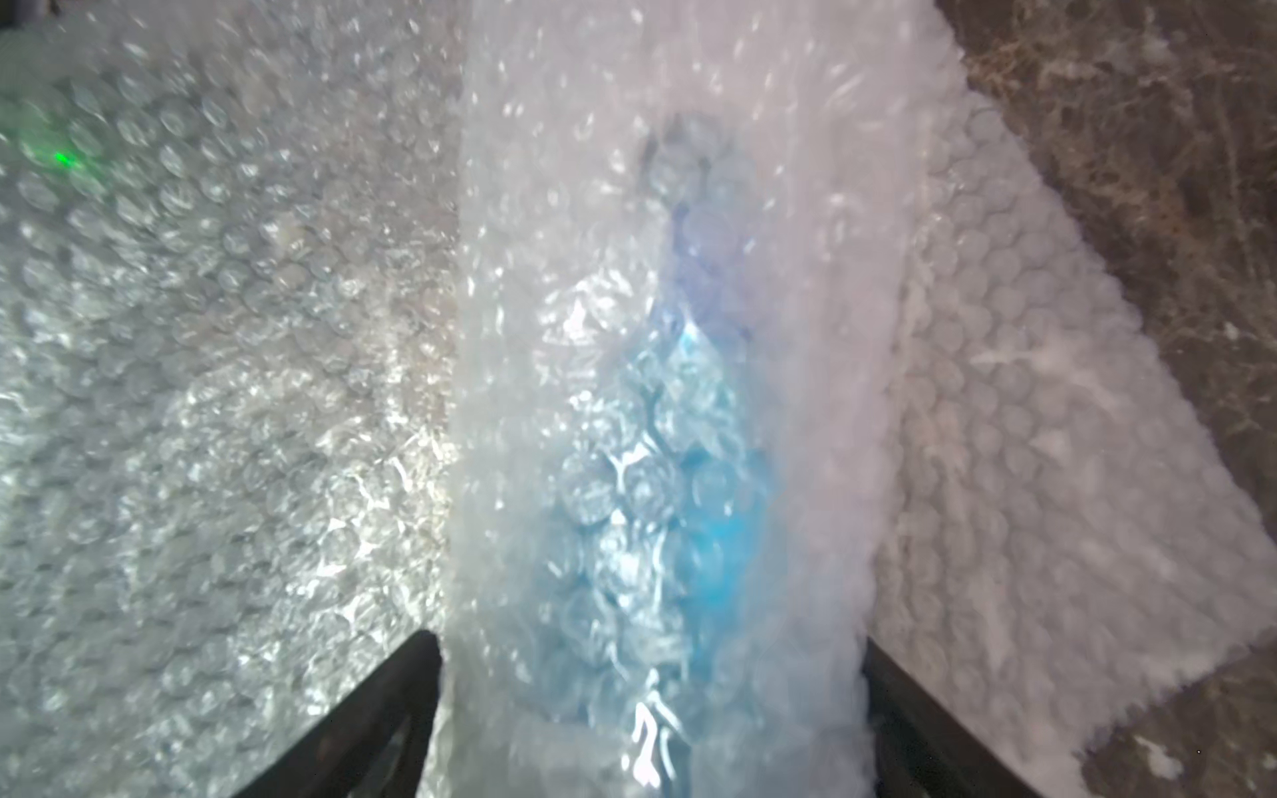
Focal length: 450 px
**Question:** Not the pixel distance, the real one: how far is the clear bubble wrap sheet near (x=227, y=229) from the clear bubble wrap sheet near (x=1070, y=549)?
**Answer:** Approximately 26.5 centimetres.

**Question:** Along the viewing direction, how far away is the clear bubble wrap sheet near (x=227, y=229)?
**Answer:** Approximately 13.9 centimetres.

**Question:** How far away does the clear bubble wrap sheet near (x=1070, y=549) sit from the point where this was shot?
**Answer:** Approximately 12.5 centimetres.

